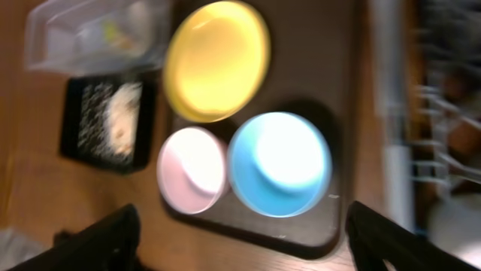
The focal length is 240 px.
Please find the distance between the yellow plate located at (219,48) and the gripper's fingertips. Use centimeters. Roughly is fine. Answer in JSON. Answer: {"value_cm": 34}
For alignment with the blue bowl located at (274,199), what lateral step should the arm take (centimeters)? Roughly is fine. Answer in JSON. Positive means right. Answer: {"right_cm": 4}
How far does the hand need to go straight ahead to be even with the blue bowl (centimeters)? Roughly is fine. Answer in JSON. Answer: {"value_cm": 17}
